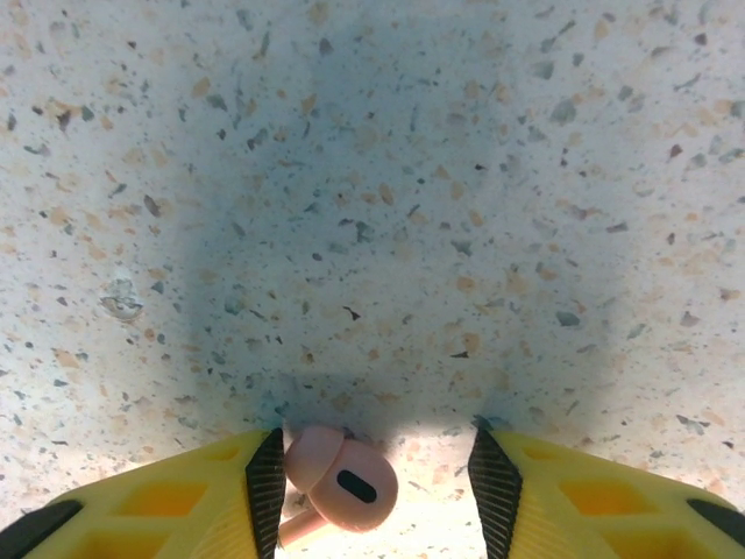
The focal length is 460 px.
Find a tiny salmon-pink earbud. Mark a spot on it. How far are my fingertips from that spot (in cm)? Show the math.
Where the fingertips would meet: pixel (380, 453), depth ≈ 9.3 cm
Tiny salmon-pink earbud: pixel (347, 480), depth ≈ 8.7 cm
Forward = object depth − fingertip depth = 8.7 − 9.3 = -0.6 cm
Right of the fingertips ≈ -0.7 cm
Down from the fingertips ≈ 0.3 cm
Straight-line distance = √(forward² + right² + down²) = √((-0.6)² + (-0.7)² + 0.3²) = 1.0 cm
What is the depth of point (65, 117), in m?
0.073
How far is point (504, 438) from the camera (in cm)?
8.3
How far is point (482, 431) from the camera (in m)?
0.089
